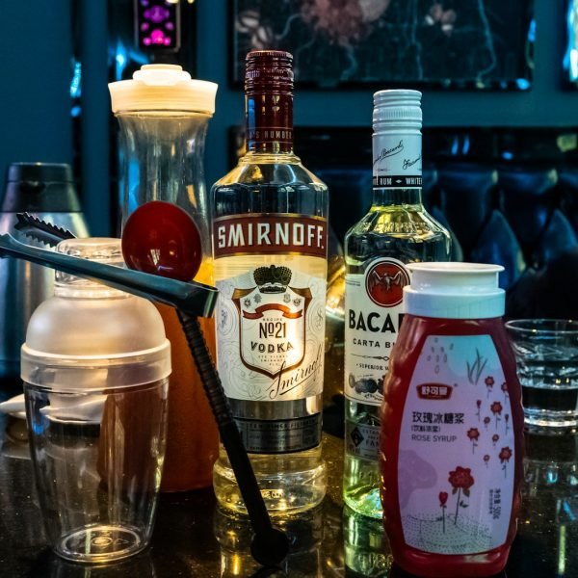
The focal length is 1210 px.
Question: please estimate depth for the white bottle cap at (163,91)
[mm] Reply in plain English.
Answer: About 821 mm.

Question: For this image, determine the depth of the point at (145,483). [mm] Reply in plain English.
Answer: Depth: 773 mm.

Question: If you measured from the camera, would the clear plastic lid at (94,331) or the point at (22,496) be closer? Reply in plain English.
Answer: Going with the clear plastic lid at (94,331).

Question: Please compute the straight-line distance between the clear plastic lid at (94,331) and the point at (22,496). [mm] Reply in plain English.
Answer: Around 188 mm, point to point.

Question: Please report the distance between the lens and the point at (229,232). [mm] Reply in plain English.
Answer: I'd estimate 816 mm.

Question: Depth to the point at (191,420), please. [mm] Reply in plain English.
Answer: Close to 858 mm.

